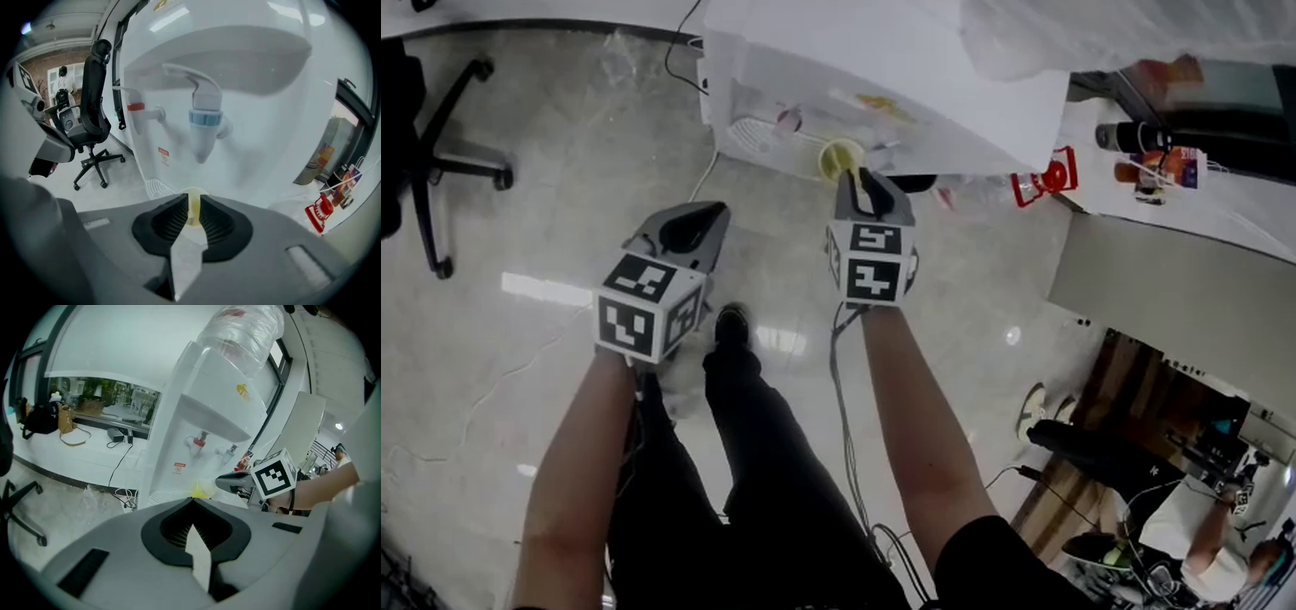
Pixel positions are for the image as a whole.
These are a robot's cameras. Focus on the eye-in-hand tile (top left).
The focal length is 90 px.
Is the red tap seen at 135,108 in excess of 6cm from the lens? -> yes
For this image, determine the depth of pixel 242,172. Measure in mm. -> roughly 109mm
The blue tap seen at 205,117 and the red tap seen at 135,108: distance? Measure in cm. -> roughly 10.7cm
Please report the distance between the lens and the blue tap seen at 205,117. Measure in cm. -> roughly 6.0cm
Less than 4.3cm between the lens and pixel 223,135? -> no
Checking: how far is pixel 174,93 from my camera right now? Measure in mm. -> roughly 120mm
